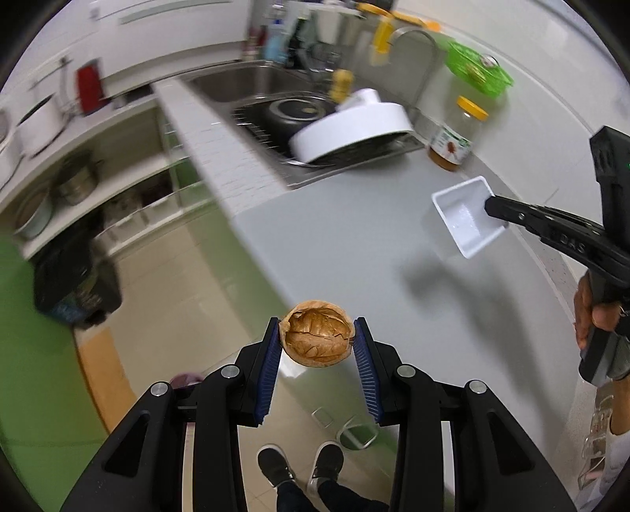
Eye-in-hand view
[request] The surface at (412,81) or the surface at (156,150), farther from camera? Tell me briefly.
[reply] The surface at (156,150) is the more distant one.
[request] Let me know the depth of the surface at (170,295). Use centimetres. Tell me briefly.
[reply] The surface at (170,295) sits about 100.9 centimetres away.
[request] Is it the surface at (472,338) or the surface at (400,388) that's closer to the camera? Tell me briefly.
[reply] The surface at (400,388) is nearer the lens.
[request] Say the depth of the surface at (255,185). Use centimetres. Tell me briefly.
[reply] Its depth is about 32.5 centimetres.
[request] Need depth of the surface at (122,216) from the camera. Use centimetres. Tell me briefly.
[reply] It's about 90.8 centimetres away.
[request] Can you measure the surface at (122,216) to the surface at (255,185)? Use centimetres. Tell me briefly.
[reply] That's roughly 107.5 centimetres.
